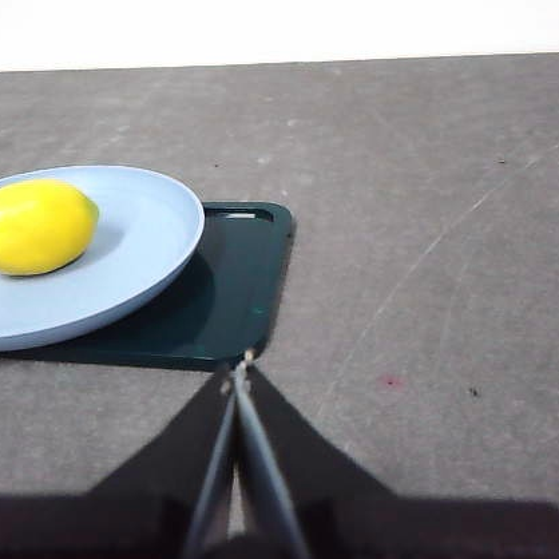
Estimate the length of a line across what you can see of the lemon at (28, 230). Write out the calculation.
True span ≈ 5.5 cm
Opposite edges: (28, 181), (28, 274)
Span in the image = 274 - 181 = 93 px
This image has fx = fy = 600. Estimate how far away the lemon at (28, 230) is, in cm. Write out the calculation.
Depth = focal length * true span / span in the image = 600 * 5.5 / 93 = 35.5 cm
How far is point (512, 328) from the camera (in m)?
0.312
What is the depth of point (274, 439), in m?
0.094
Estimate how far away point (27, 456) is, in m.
0.267
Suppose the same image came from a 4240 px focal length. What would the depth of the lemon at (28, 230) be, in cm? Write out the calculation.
Depth = focal length * true span / span in the image = 4240 * 5.5 / 93 = 250.8 cm
